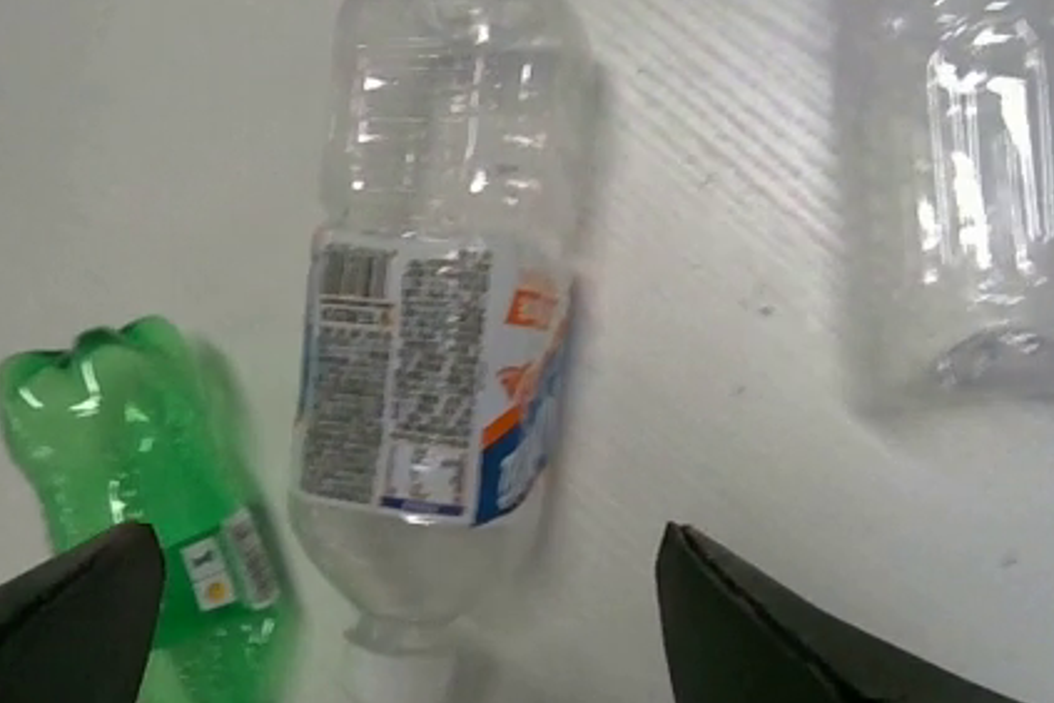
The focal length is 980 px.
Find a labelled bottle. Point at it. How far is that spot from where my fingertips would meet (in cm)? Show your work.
Where the fingertips would meet: pixel (407, 547), depth ~ 14.9 cm
Labelled bottle: pixel (457, 168), depth ~ 24.2 cm
Forward = object depth - fingertip depth = 24.2 - 14.9 = 9.3 cm
Right of the fingertips ~ 0.8 cm
Down from the fingertips ~ -8.4 cm
Distance = sqrt(forward**2 + right**2 + down**2) = sqrt(9.3**2 + 0.8**2 + (-8.4)**2) = 12.6 cm
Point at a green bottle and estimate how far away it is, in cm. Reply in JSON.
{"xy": [125, 422], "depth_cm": 28.9}
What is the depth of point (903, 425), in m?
0.261
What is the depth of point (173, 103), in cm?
34.4
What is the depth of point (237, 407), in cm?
33.8
